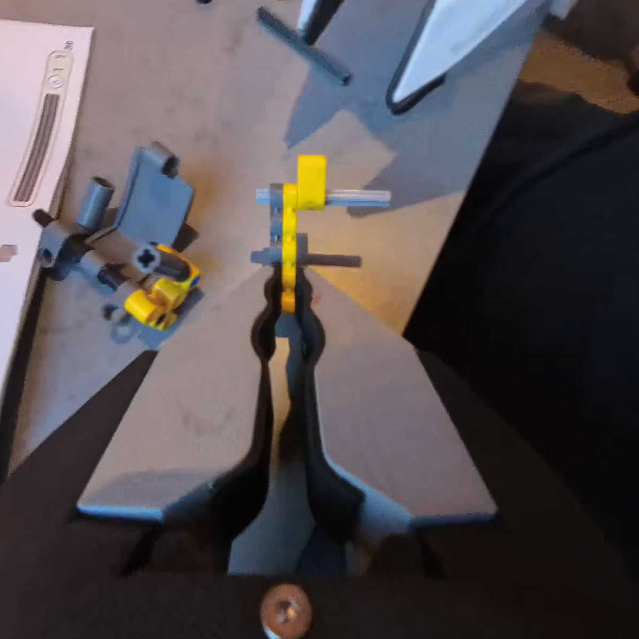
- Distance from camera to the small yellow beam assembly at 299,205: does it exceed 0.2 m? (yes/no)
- no
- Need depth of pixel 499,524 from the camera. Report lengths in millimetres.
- roughly 66 mm
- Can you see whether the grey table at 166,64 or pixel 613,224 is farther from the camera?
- the grey table at 166,64
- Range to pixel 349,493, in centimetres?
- roughly 7.0 cm
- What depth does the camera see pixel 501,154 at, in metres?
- roughly 0.196 m
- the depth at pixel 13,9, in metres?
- roughly 0.163 m
